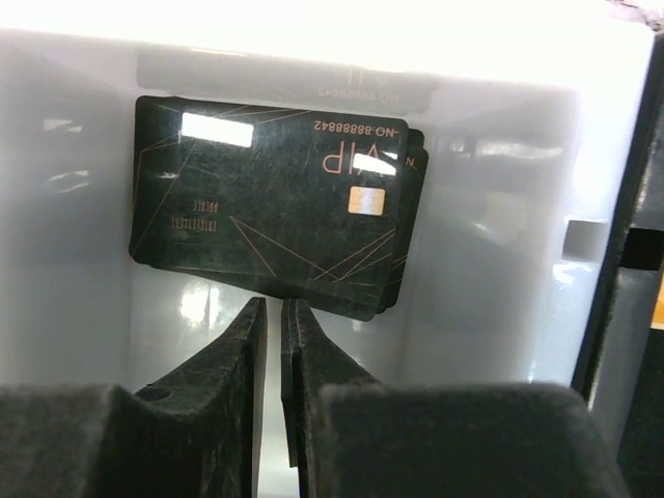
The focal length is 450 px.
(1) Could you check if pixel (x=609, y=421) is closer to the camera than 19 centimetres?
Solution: yes
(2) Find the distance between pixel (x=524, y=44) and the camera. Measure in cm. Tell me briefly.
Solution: Depth: 7.4 centimetres.
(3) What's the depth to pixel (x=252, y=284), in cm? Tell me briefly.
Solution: Looks like 15.0 centimetres.
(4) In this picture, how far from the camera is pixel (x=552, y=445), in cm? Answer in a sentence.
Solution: It's 3.2 centimetres away.
